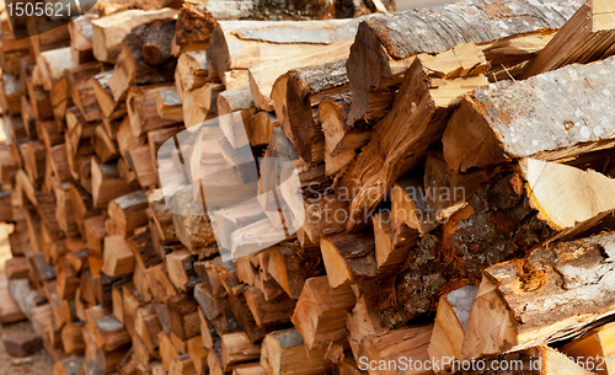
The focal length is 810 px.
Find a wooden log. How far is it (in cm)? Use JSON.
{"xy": [412, 129], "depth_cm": 90.3}
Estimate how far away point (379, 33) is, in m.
0.901
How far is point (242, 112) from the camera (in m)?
1.220
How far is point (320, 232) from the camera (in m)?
1.052
